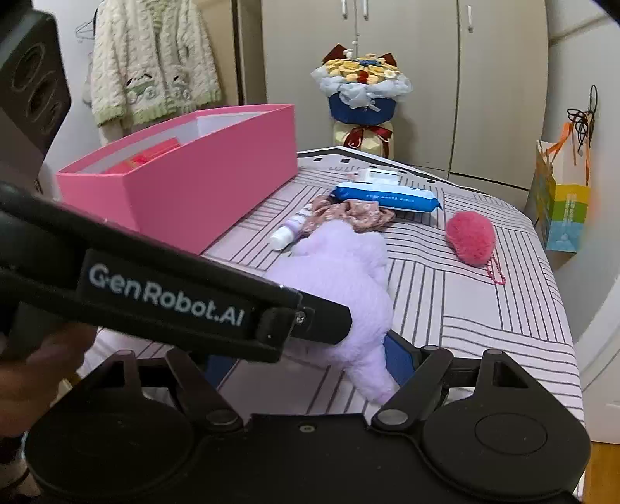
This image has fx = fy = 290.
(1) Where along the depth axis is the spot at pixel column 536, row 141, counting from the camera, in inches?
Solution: 28.2 inches
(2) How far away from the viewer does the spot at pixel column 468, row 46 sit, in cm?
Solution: 62.5 centimetres
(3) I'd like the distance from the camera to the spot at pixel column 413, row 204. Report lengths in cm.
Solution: 28.8 centimetres
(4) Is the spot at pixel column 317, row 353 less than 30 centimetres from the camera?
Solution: yep
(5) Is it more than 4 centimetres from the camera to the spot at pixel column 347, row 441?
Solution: yep
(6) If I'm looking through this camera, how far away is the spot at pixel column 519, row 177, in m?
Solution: 0.824 metres
